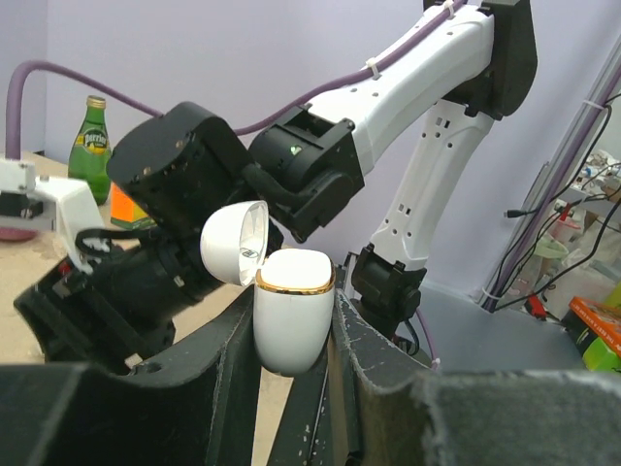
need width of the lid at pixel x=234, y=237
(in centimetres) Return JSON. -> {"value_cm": 2.3}
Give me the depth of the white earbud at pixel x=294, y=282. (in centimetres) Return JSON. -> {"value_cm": 10.0}
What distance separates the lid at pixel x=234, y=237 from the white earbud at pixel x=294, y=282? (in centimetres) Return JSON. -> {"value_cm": 2.8}
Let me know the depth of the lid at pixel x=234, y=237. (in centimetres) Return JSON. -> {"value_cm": 11.6}
